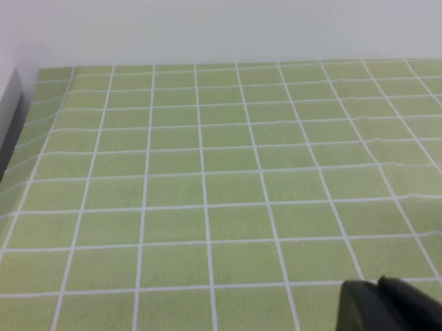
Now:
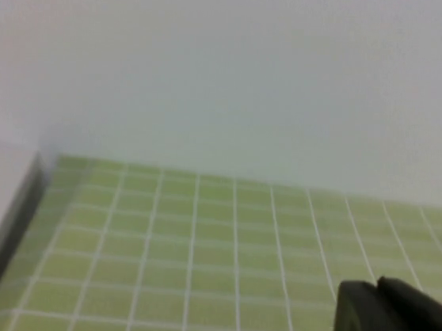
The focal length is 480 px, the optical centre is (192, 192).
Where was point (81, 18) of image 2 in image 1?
out of view
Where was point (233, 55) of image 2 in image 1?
out of view
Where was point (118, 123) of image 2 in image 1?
[95, 16]
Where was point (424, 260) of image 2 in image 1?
out of view
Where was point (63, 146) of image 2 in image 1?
[42, 58]
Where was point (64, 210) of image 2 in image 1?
[51, 115]
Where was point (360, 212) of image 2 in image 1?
[380, 71]
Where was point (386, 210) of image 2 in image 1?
[407, 66]
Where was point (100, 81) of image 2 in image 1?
out of view
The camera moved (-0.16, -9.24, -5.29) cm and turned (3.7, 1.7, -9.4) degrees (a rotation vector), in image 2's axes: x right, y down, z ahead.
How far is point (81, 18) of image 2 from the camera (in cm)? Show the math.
Match in image 1: out of view, so can't triangulate
Depth: about 52.6 cm
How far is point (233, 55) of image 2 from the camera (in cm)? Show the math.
Match in image 1: out of view, so can't triangulate
Depth: about 53.5 cm
